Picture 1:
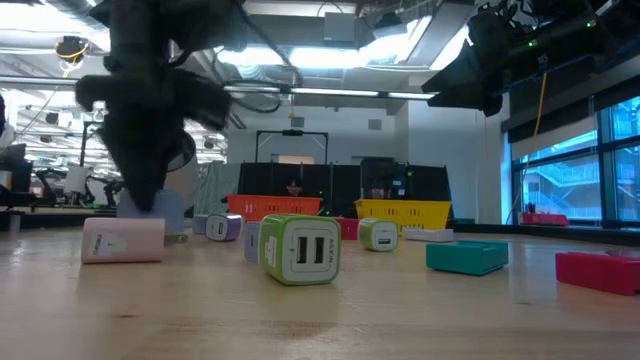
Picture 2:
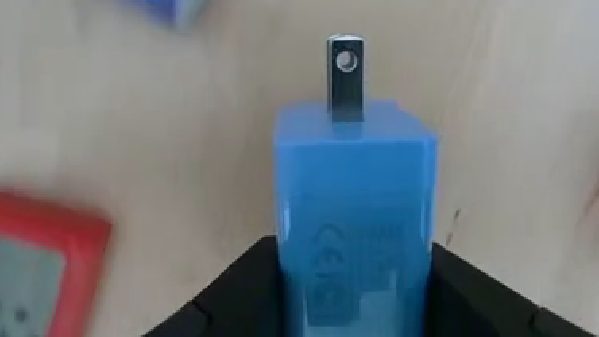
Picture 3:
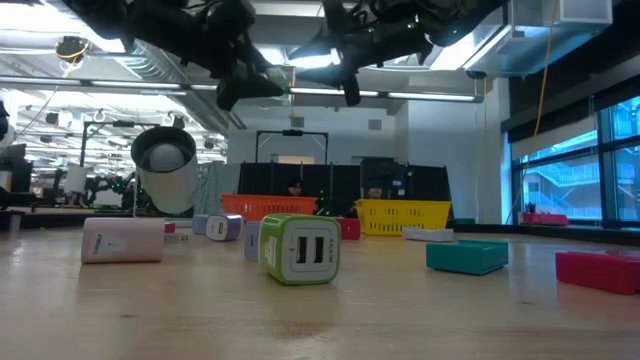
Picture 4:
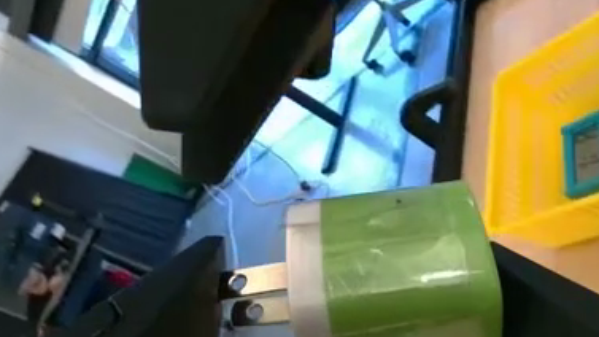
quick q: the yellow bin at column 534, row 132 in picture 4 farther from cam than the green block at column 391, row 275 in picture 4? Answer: yes
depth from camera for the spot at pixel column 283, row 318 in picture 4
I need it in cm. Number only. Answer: 9.6
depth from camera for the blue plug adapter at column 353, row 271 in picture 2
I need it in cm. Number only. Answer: 8.7
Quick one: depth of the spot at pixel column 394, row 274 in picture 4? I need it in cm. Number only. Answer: 8.5
